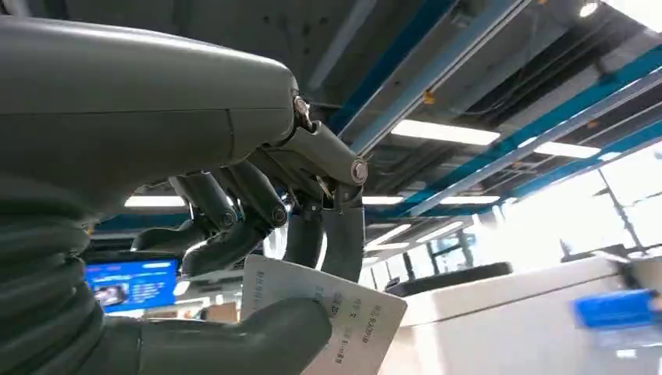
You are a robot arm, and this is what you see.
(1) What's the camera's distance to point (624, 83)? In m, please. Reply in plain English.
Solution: About 3.13 metres.
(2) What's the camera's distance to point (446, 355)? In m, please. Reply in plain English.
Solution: About 0.17 metres.
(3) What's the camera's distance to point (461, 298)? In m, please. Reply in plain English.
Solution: About 0.19 metres.
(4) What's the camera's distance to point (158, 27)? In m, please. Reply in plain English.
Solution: About 2.28 metres.
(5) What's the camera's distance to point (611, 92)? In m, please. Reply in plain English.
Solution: About 3.21 metres.
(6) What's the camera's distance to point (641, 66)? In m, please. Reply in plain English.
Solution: About 3.02 metres.
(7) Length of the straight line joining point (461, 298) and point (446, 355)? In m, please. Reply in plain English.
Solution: About 0.03 metres.
